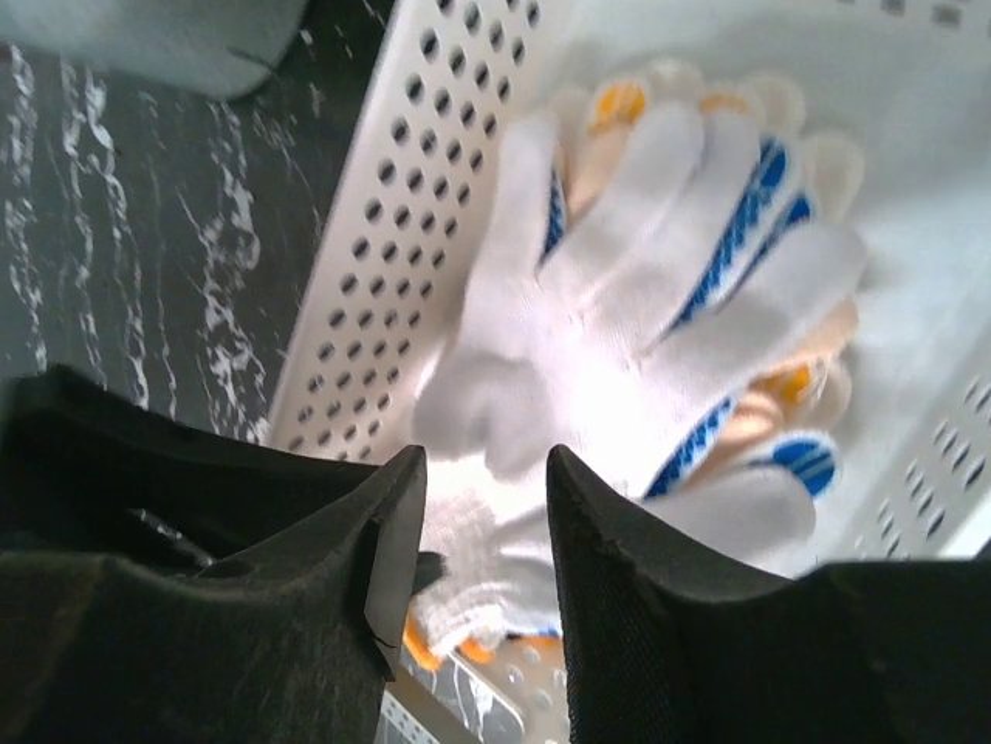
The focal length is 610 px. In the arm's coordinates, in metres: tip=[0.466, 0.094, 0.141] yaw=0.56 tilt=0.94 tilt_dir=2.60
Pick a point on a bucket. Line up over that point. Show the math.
Bucket: at (155, 39)
Spot straight below the gripper: (592, 426)
Error right in the picture ≈ -0.217 m
Error up in the picture ≈ 0.171 m
Picture right, in the arm's axes = (cos(yaw), sin(yaw)) = (cos(0.56), sin(0.56)) = (0.847, 0.531)
Picture up, in the arm's axes = (-sin(yaw), cos(yaw)) = (-0.531, 0.847)
Move = error right · picture right + error up · picture up = -0.217 · (0.847, 0.531) + 0.171 · (-0.531, 0.847) = (-0.275, 0.030) m
Goal = tip + move = (0.466, 0.094) + (-0.275, 0.030) = (0.191, 0.124) m
Length of the move = √((-0.275)² + 0.030²) = 0.277 m
Lined up before moving (within 0.02 m)? 0.277 ≥ 0.02, so no
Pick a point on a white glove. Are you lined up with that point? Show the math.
White glove: at (620, 357)
Spot straight below the gripper: (592, 426)
Error right in the picture ≈ 0.010 m
Error up in the picture ≈ 0.023 m
Picture right, in the arm's axes = (cos(yaw), sin(yaw)) = (cos(0.56), sin(0.56)) = (0.847, 0.531)
Picture up, in the arm's axes = (-sin(yaw), cos(yaw)) = (-0.531, 0.847)
Move = error right · picture right + error up · picture up = 0.010 · (0.847, 0.531) + 0.023 · (-0.531, 0.847) = (-0.004, 0.025) m
Goal = tip + move = (0.466, 0.094) + (-0.004, 0.025) = (0.462, 0.119) m
Length of the move = √((-0.004)² + 0.025²) = 0.025 m
Lined up (within 0.02 m)? 0.025 ≥ 0.02, so no
